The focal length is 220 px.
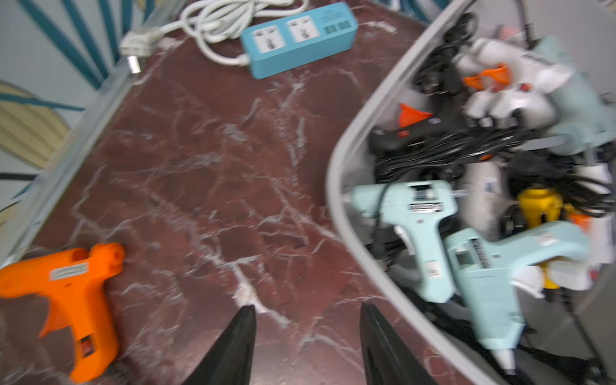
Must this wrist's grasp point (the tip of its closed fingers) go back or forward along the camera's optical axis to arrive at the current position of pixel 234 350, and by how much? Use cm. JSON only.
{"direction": "back", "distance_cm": 2.6}

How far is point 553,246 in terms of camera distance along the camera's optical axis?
0.20 meters

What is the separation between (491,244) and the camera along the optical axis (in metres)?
0.21

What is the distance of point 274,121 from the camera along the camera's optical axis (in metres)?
0.28

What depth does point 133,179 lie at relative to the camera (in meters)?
0.25

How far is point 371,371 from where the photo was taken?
8.2 cm

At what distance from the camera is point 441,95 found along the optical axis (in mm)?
283

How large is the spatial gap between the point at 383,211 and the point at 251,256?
153mm

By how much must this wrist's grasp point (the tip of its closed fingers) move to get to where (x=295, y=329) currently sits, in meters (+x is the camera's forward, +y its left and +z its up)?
(0.137, 0.013, -0.089)

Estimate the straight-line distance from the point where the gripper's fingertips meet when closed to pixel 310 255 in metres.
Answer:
0.16

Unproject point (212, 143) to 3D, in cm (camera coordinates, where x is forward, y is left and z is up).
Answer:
(26.8, 11.8, 5.6)

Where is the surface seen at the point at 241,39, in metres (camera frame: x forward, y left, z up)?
(0.305, 0.093, 0.201)

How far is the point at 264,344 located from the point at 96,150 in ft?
0.92

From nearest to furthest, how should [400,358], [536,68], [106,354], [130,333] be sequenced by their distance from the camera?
1. [400,358]
2. [106,354]
3. [130,333]
4. [536,68]

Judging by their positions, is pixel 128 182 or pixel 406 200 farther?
pixel 128 182

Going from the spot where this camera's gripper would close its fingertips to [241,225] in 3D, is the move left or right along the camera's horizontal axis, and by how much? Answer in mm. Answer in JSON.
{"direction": "left", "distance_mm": 76}

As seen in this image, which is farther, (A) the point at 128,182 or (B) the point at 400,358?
(A) the point at 128,182

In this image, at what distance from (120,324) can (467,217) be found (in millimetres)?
387

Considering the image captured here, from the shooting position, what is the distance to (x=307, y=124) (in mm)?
290

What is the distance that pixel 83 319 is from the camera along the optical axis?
0.634 feet

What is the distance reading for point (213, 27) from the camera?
0.27 m

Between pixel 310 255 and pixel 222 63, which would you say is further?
pixel 222 63

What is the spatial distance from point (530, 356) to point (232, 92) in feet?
1.47

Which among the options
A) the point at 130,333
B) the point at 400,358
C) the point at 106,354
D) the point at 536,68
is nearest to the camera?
the point at 400,358

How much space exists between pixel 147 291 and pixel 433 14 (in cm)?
56.6

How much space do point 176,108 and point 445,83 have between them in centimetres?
34.7

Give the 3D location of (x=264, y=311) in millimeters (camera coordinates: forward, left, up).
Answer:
(233, 46, -121)
